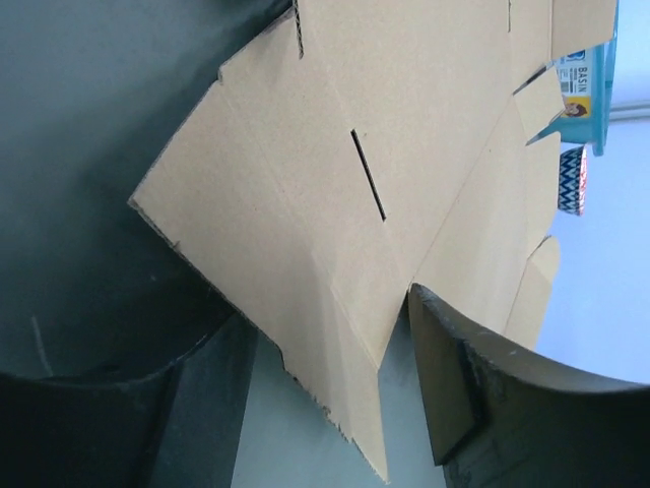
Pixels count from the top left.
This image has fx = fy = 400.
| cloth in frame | 0 |
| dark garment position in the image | Not in view |
